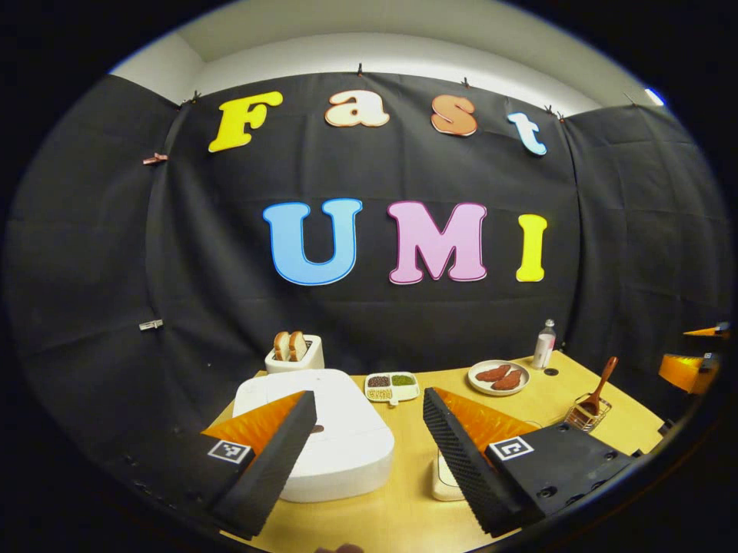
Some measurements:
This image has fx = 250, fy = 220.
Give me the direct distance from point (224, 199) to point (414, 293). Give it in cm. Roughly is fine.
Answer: approx. 78 centimeters
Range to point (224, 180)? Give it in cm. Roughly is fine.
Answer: approx. 73 centimeters
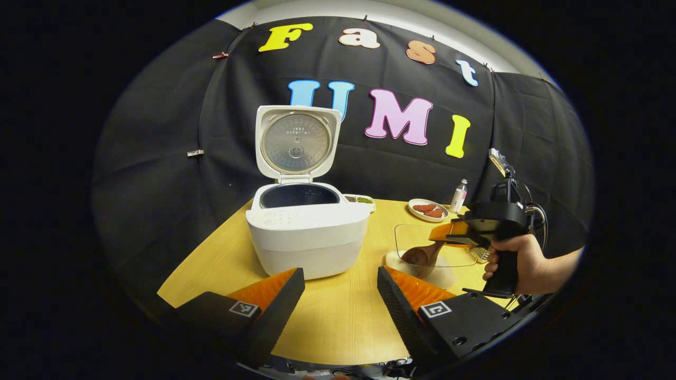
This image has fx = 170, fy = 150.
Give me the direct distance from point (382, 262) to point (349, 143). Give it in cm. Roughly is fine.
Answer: approx. 62 centimeters
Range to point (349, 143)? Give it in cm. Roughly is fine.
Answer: approx. 79 centimeters
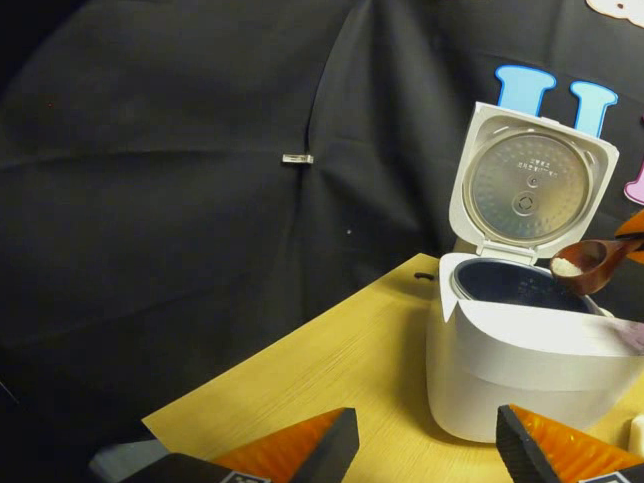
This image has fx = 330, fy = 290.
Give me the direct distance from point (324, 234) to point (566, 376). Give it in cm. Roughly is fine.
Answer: approx. 85 centimeters
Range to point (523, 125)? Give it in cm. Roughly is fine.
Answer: approx. 36 centimeters
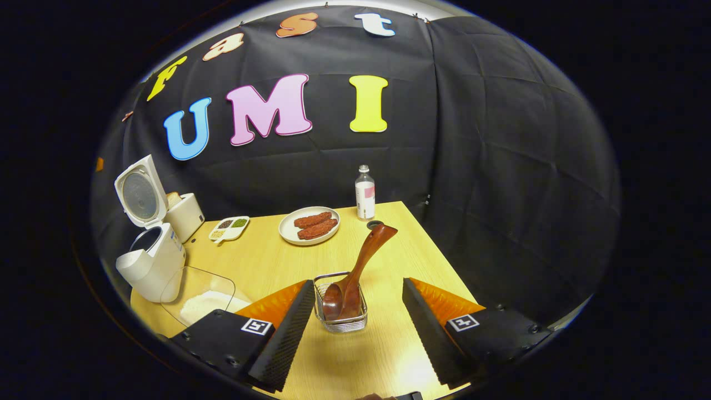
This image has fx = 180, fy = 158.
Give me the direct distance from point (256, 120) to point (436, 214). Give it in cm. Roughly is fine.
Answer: approx. 98 centimeters
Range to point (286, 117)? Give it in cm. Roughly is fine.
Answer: approx. 58 centimeters
